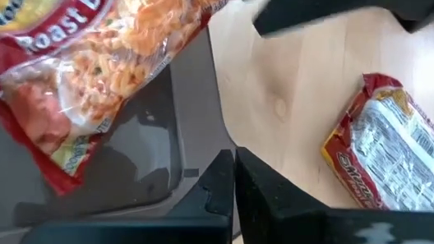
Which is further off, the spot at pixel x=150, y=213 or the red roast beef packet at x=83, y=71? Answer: The spot at pixel x=150, y=213.
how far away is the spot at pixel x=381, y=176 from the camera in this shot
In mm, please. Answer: 205mm.
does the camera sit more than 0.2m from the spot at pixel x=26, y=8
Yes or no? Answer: No.
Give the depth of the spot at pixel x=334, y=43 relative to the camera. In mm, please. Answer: 259mm.
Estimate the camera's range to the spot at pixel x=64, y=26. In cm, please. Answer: 10.5cm.
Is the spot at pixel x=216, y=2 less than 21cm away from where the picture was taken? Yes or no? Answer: Yes.
